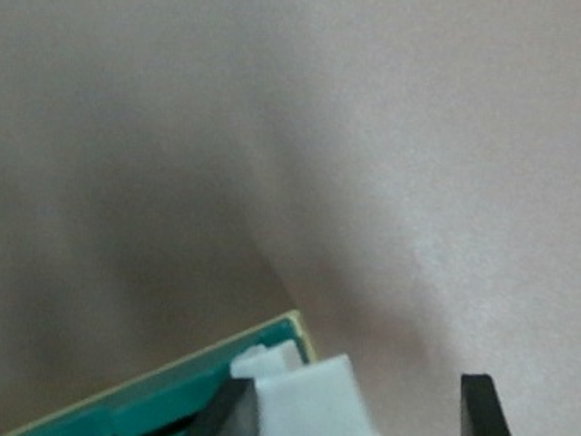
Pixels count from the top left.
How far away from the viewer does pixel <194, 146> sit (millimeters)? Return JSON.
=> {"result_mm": 218}
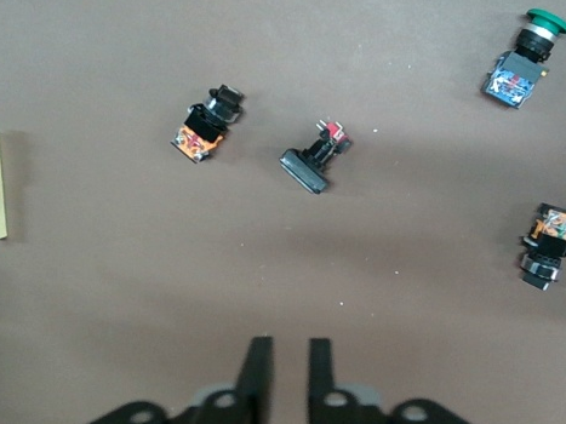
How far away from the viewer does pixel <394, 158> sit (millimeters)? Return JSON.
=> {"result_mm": 445}
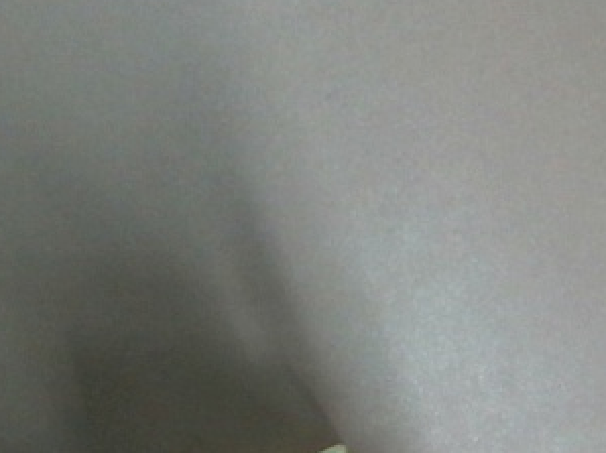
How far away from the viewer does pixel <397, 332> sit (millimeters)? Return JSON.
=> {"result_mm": 214}
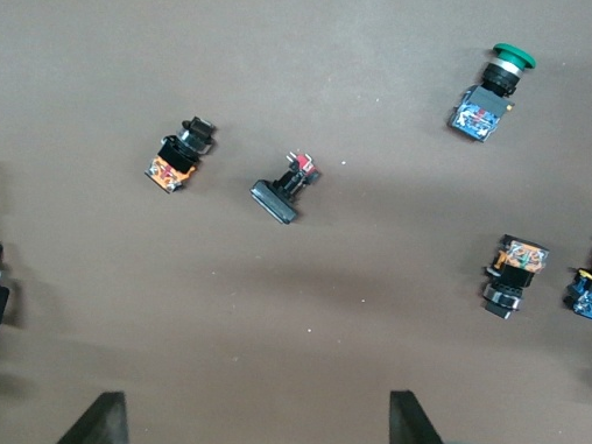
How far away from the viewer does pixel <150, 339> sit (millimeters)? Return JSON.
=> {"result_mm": 518}
